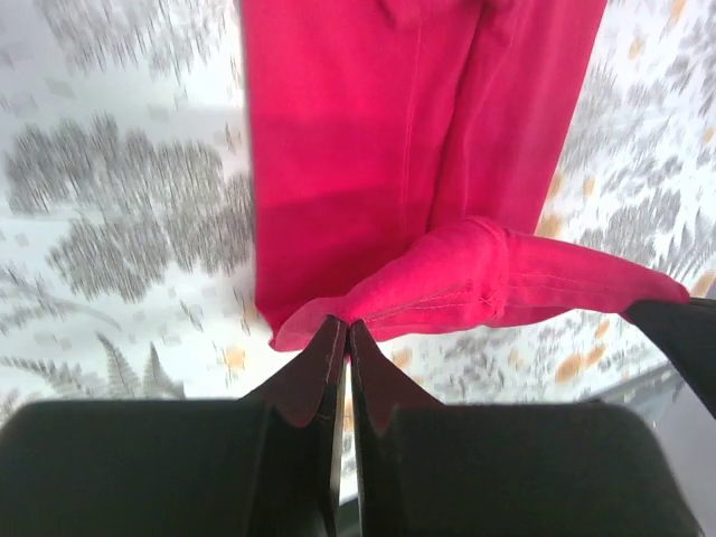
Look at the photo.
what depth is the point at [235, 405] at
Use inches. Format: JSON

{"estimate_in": 1.3}

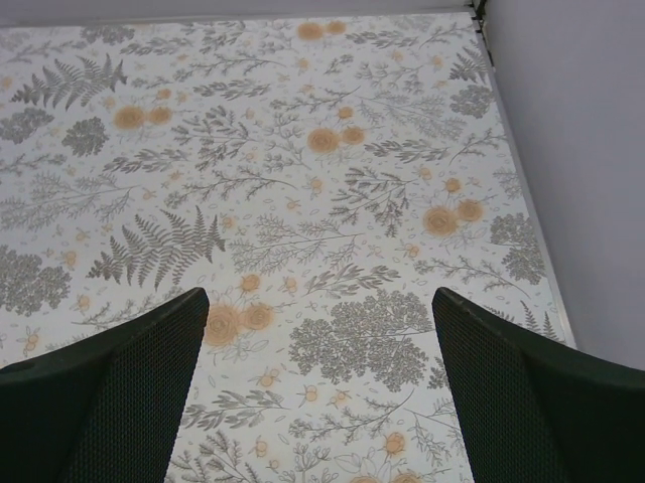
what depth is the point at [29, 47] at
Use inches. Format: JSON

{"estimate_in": 22.6}

